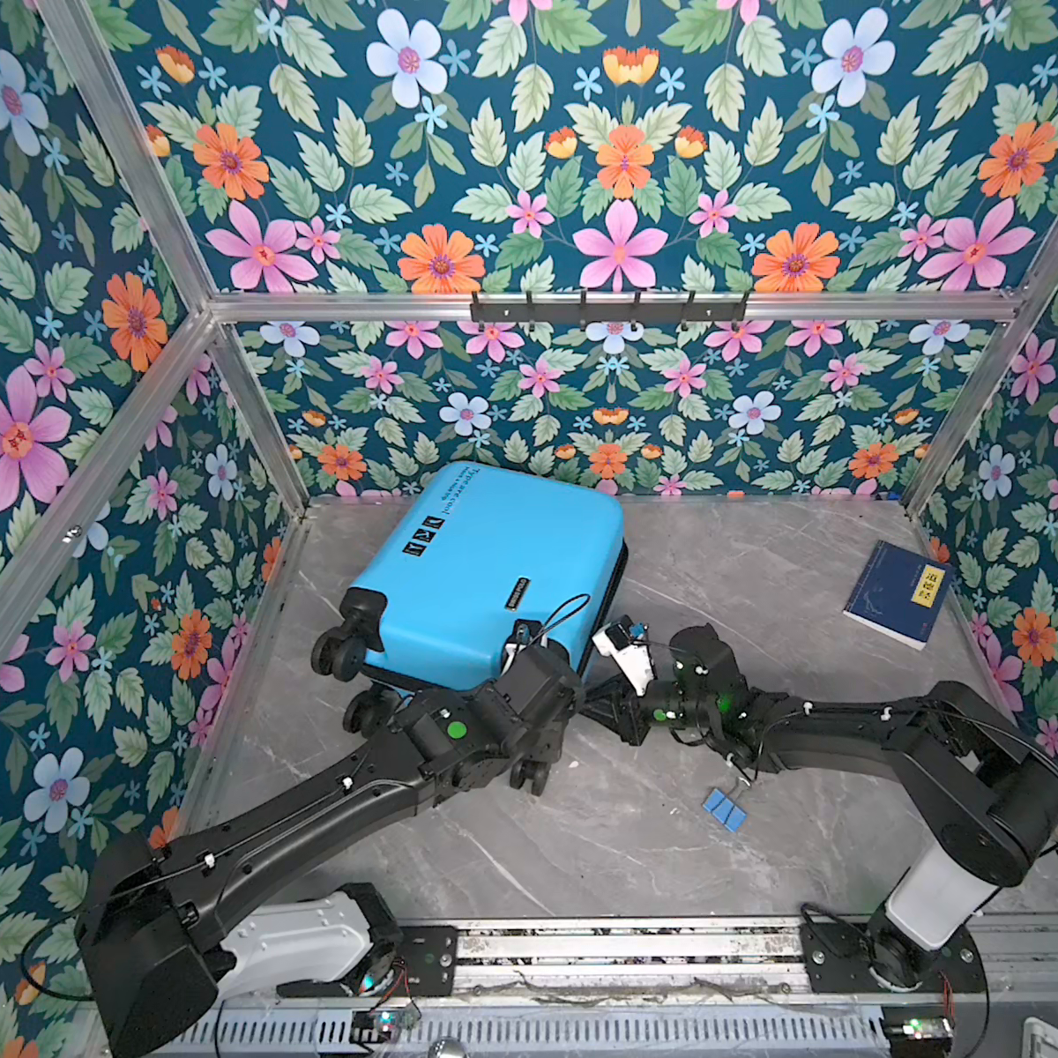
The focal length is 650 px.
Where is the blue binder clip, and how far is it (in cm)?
(716, 803), 85.4 cm
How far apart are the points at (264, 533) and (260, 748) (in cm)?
41.6
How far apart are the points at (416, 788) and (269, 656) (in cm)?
64.8
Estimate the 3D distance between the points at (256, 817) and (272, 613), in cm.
71.1
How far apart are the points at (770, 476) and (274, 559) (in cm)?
94.0
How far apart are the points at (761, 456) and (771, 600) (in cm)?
27.7
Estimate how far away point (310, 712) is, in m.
0.95
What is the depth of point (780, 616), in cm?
107.5
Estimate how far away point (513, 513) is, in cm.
92.1
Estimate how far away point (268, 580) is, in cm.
116.8
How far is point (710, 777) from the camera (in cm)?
89.2
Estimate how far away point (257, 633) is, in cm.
109.9
